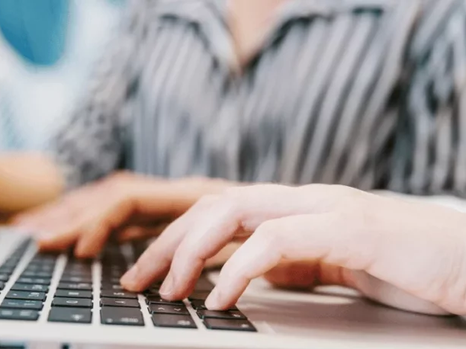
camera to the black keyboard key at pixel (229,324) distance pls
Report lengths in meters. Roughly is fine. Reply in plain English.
Seen from the camera, the black keyboard key at pixel (229,324) lies at a depth of 0.29 meters.
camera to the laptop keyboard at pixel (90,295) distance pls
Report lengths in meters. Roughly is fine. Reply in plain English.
Seen from the camera, the laptop keyboard at pixel (90,295) lies at a depth of 0.32 meters.
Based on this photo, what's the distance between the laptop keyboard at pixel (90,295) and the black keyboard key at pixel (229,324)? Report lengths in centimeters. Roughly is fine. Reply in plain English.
The black keyboard key at pixel (229,324) lies at a distance from the laptop keyboard at pixel (90,295) of about 6 centimeters.
